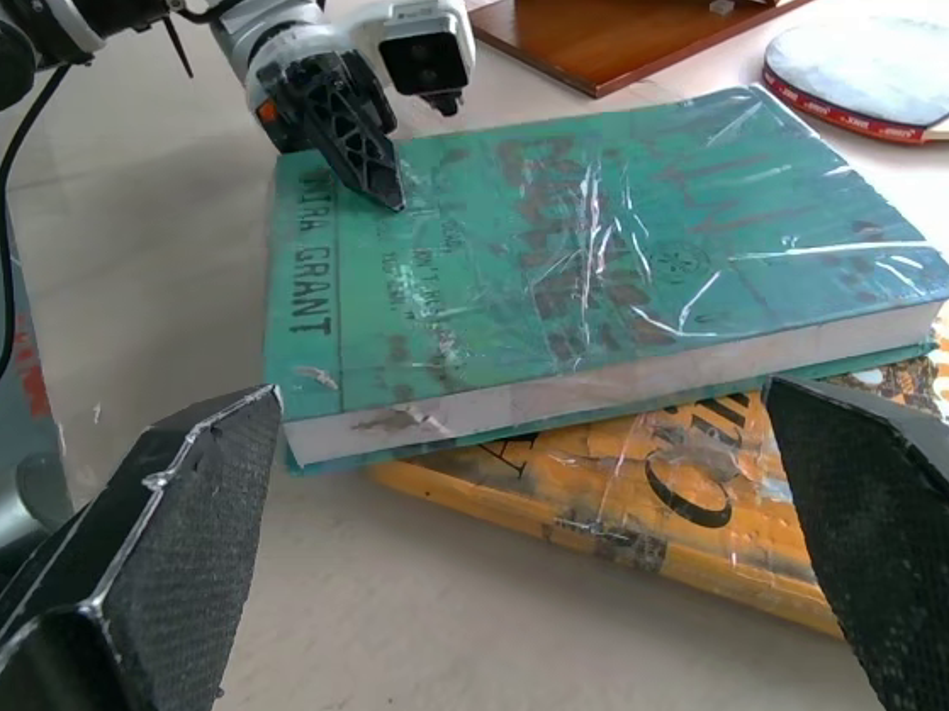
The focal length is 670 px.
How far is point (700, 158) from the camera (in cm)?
29.1
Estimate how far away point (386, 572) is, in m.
0.21
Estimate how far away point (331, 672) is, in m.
0.20
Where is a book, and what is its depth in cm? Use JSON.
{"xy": [600, 265], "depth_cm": 24.7}
